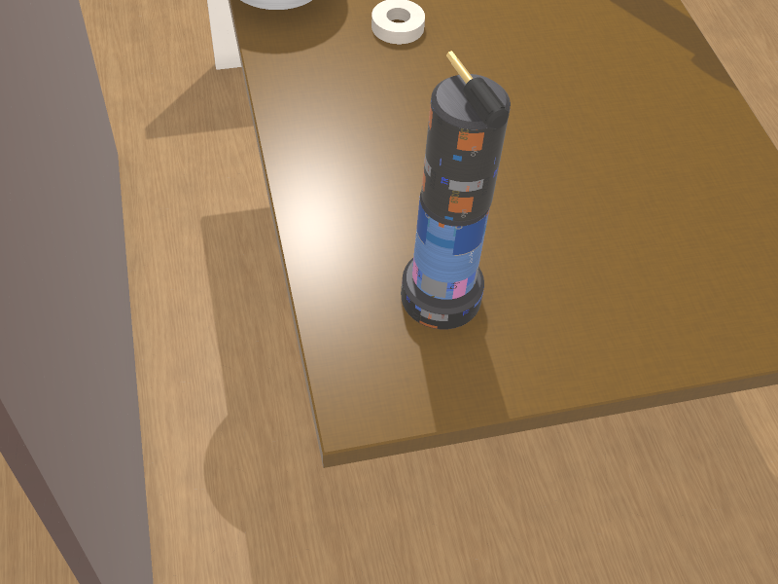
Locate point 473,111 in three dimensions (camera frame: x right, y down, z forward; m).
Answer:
(0.069, -0.147, 0.784)

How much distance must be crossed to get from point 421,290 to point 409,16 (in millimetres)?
474

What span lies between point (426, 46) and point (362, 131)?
0.183 m

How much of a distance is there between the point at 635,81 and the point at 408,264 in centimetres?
45.2

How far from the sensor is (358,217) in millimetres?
1080

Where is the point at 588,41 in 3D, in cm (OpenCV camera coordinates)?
(26.7, -33.4, 128.4)

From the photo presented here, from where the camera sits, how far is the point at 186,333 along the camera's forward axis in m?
1.715

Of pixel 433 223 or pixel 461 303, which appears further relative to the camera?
pixel 461 303

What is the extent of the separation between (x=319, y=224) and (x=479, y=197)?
27.3 centimetres

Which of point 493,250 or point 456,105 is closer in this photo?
point 456,105

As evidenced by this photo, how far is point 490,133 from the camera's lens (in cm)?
78.7

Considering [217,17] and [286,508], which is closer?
[286,508]

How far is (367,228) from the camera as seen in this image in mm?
1071

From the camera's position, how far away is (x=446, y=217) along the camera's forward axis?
0.867 meters

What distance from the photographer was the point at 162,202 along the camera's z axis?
189.7 centimetres

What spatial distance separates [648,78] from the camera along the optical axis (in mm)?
1244

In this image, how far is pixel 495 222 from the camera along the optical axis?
1.084 meters

